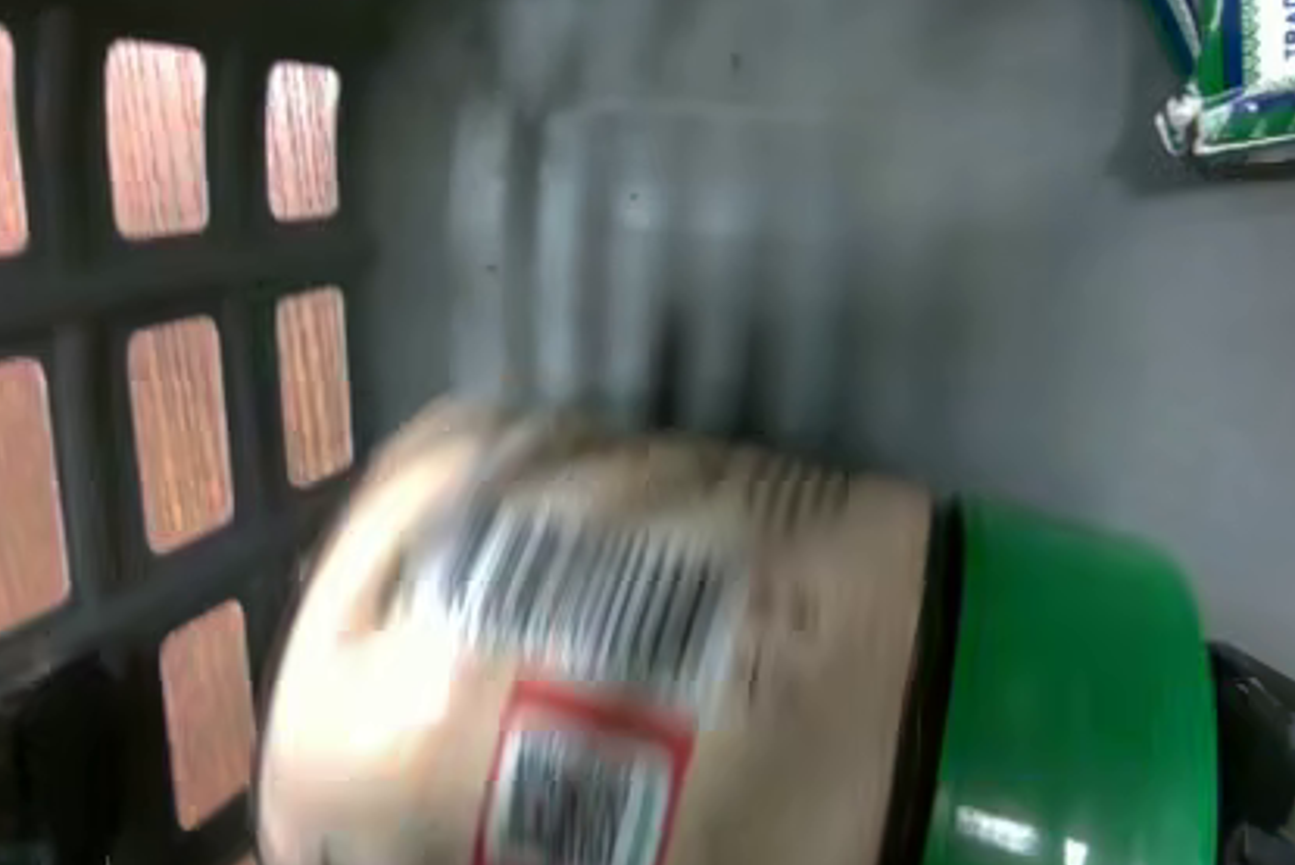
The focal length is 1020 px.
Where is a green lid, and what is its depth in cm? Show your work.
Location: (1075, 794)
Endpoints: (951, 703), (1214, 734)
Size in the image = √((1214 − 951)² + (734 − 703)²) = 265 px
True size ≈ 2.0 cm
Distance = focal length × true size / size in the image = 1020 × 2.0 / 265 = 7.7 cm
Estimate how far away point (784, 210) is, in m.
0.137
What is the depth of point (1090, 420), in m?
0.131
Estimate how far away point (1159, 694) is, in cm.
7.9
